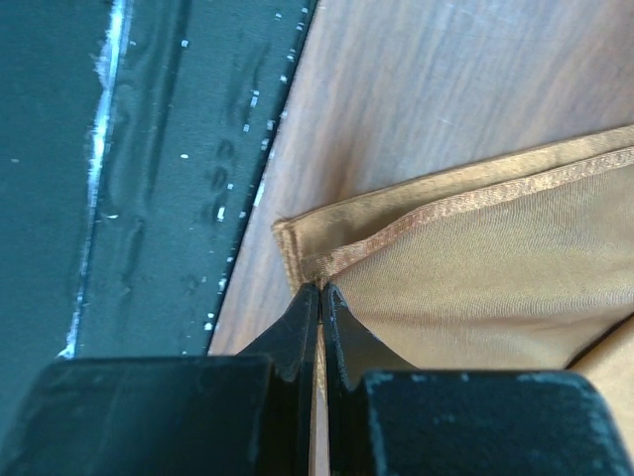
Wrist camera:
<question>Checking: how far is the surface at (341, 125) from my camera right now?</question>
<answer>15.7 centimetres.</answer>
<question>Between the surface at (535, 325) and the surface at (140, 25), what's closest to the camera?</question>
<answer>The surface at (140, 25).</answer>
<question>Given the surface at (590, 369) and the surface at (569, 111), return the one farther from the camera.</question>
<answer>The surface at (590, 369).</answer>
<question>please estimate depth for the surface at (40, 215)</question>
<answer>16.4 centimetres.</answer>
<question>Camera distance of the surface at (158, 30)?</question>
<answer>14.1 centimetres.</answer>
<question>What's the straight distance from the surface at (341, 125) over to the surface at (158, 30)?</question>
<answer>7.5 centimetres.</answer>
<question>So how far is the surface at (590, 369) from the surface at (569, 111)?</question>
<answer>13.8 centimetres.</answer>
